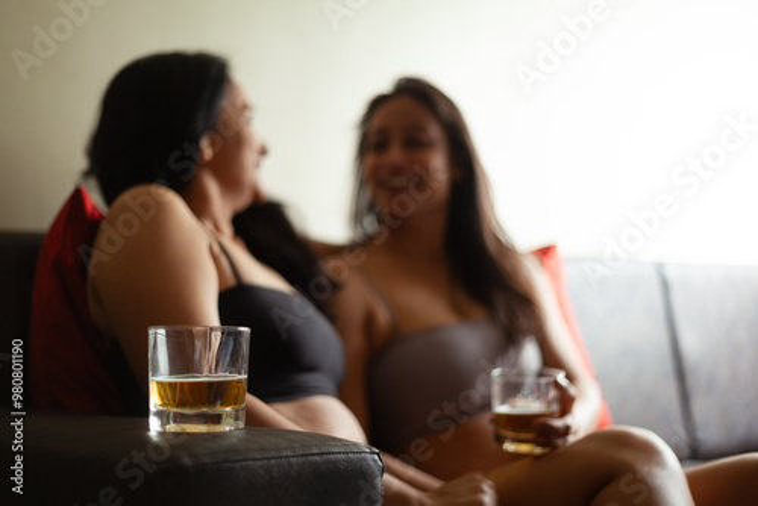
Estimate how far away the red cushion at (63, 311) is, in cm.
114.9
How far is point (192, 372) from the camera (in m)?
0.836
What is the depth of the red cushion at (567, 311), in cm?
182.9
